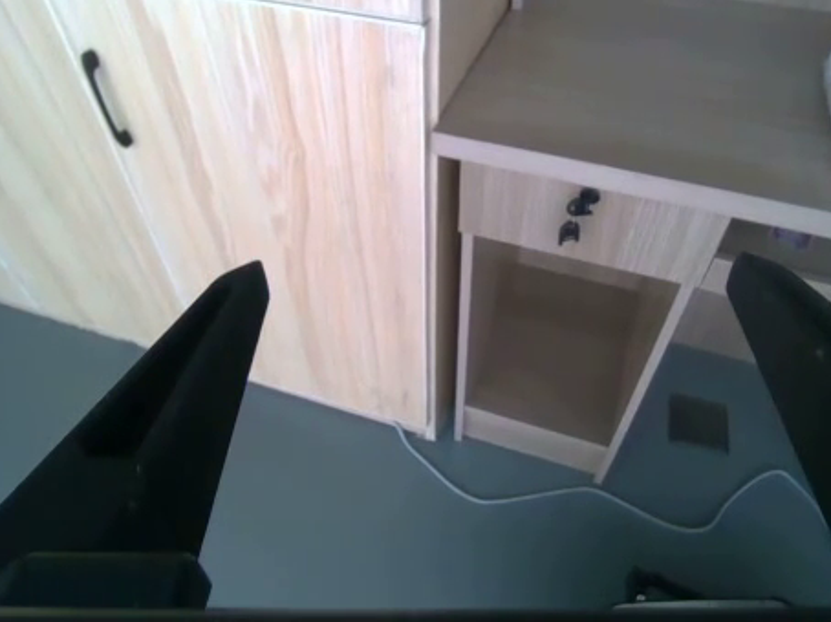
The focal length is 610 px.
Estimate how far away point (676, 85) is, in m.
0.680
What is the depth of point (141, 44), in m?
0.646
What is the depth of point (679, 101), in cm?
66.1
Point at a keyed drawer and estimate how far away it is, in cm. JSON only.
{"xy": [645, 236], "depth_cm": 64.0}
